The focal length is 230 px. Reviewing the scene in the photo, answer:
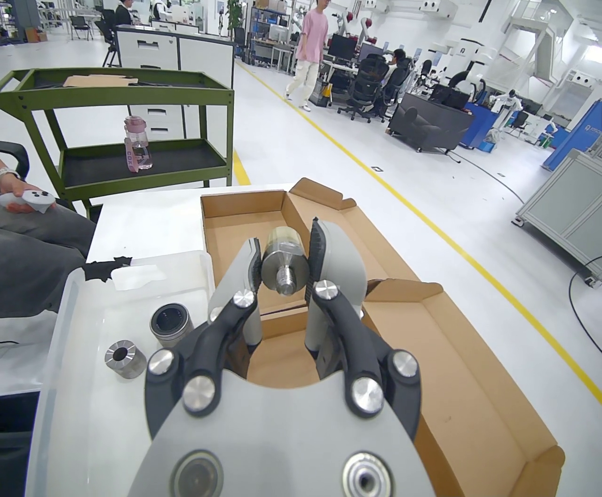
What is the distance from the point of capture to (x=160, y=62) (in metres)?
1.374

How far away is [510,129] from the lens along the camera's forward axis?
20.527 feet

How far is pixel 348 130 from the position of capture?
11.139 feet

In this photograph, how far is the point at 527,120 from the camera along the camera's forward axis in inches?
253.59

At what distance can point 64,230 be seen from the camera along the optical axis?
21.96 inches

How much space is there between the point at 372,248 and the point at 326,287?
0.546 metres

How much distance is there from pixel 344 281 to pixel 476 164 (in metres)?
4.727

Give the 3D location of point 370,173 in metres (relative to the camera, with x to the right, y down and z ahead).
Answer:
(0.819, -0.699, 2.358)

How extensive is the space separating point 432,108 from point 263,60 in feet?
14.496

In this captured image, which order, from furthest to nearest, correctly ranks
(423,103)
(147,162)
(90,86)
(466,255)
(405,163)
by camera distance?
(423,103)
(405,163)
(466,255)
(147,162)
(90,86)

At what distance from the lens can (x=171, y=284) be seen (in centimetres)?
39.8

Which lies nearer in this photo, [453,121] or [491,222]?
[491,222]

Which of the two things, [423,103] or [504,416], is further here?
[423,103]

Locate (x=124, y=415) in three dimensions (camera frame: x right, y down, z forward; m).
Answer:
(-0.226, 0.236, 0.282)

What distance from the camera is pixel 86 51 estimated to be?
12.039 feet

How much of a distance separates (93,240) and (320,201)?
0.552 meters

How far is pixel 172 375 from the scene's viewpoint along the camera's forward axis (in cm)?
6.7

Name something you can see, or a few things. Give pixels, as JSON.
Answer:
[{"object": "thin pin", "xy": [281, 272]}]
